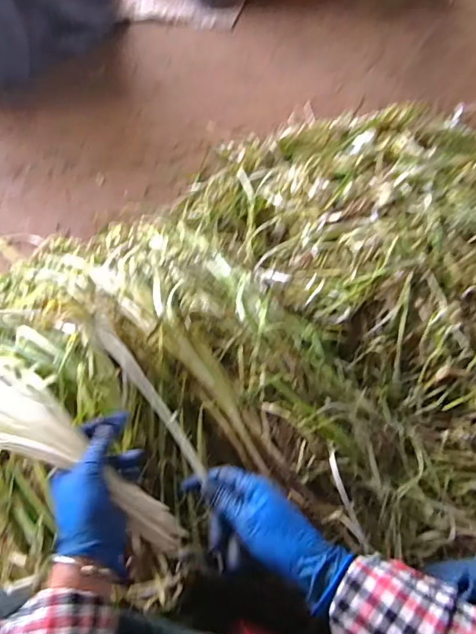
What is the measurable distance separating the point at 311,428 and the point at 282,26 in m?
1.631

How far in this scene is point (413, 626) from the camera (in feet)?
1.040

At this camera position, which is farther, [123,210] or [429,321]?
[123,210]

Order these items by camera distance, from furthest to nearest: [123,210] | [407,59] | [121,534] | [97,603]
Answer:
[407,59] > [123,210] > [121,534] > [97,603]

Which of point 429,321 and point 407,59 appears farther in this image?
point 407,59

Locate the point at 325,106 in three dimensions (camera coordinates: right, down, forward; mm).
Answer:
(272, -664, 1475)

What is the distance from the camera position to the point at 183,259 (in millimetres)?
761

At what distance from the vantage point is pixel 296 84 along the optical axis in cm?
154.3

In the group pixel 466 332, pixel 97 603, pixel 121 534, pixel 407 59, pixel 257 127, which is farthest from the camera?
pixel 407 59

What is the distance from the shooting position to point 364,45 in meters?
1.637

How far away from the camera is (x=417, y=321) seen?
853 mm

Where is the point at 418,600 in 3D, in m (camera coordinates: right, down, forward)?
(0.133, 0.212, 0.330)

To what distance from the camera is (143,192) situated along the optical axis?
1.274 m

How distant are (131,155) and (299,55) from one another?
28.82 inches

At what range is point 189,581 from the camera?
538mm

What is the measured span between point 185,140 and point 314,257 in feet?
2.171

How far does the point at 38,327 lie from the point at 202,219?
0.571 metres

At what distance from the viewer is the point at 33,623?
311 millimetres

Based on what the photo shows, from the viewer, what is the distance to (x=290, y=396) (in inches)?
24.93

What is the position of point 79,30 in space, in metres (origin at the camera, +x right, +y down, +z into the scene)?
(-0.583, -1.036, 1.645)

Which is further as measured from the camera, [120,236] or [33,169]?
[33,169]

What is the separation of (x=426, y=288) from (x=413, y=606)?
2.108ft
